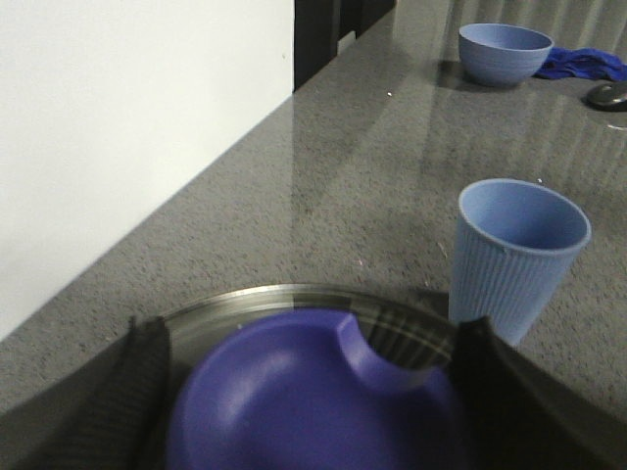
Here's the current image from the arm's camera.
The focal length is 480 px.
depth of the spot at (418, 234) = 18.3 in
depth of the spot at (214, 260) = 16.2 in
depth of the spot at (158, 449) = 4.2 in
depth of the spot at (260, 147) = 22.9 in
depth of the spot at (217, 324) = 6.8 in
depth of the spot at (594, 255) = 17.9 in
